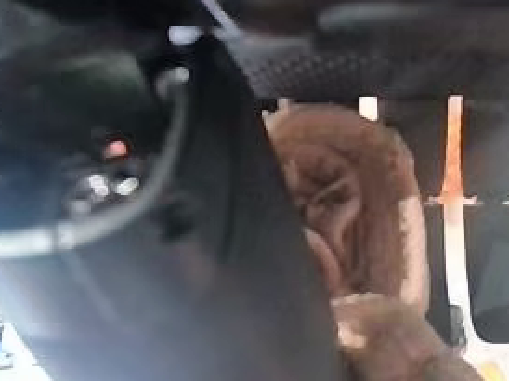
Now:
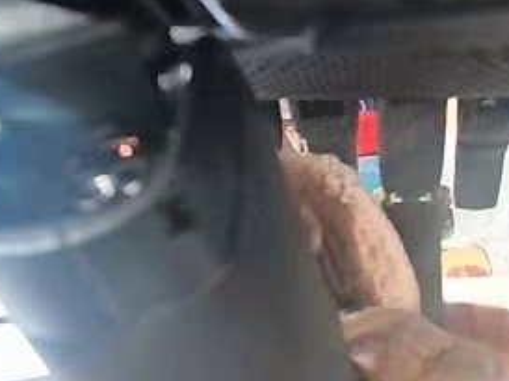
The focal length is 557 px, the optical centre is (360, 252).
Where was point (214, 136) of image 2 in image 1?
on the gripper
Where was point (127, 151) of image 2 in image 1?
moved
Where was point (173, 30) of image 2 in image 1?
on the gripper
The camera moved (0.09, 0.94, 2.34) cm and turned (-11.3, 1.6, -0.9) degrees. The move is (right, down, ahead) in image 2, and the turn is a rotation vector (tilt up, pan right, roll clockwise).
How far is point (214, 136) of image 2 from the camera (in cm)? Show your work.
In image 1: it moves with the camera, so can't triangulate
Depth by eye ≈ 6.1 cm
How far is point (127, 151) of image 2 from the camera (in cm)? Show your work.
In image 1: it moved, so can't triangulate
Depth by eye ≈ 5.6 cm
